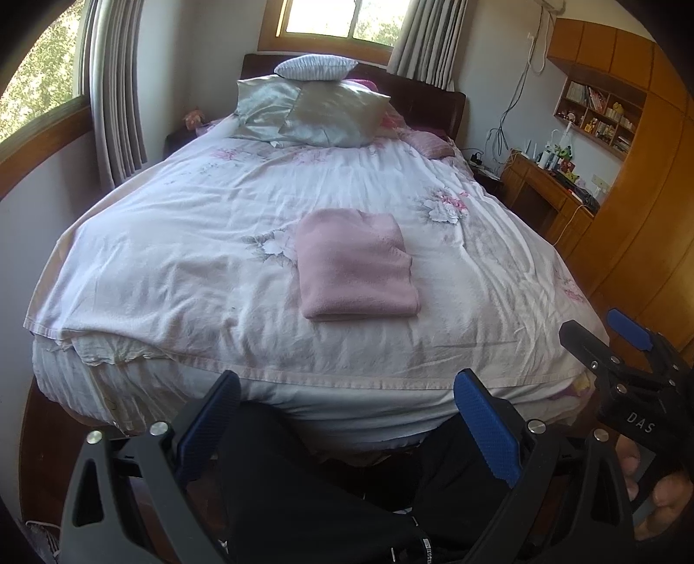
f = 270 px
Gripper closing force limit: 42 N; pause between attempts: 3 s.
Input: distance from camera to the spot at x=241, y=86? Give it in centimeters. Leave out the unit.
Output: 96.1
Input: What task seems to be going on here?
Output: Folding a pink cloth
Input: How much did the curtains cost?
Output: Can't tell from the photo
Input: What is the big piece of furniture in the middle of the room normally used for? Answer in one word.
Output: Sleeping
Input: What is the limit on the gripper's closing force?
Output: 42 N
